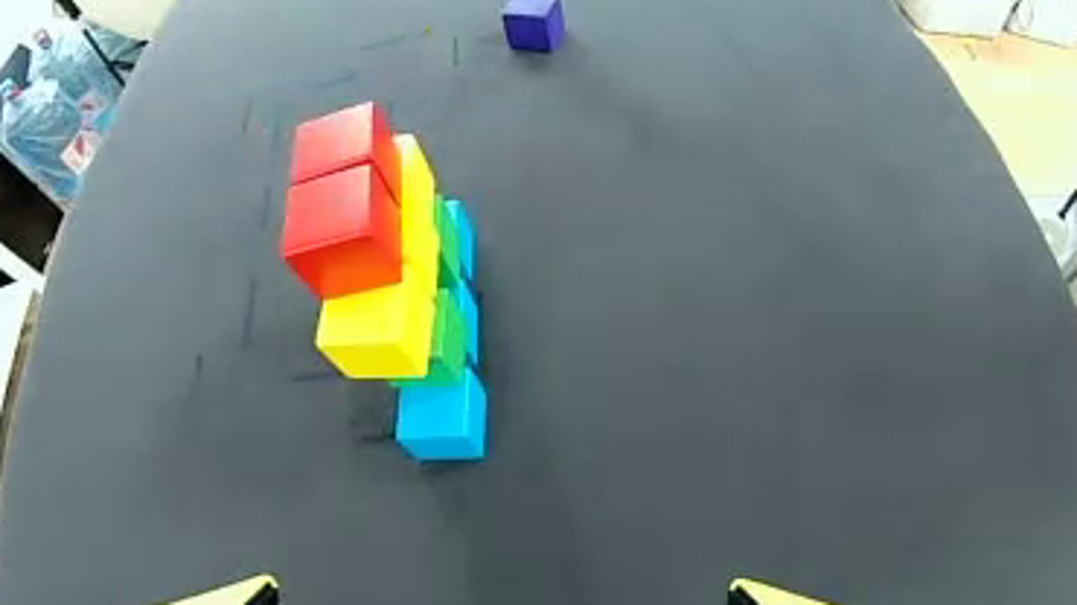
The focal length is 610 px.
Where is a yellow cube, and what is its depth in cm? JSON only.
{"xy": [376, 330], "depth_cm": 19.5}
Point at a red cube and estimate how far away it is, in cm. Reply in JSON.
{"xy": [339, 248], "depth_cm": 18.0}
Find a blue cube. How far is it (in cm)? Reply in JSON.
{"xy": [443, 417], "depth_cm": 24.1}
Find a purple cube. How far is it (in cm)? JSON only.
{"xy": [534, 15], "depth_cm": 34.2}
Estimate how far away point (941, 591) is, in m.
0.195
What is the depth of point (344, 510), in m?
0.265
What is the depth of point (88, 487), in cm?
30.0
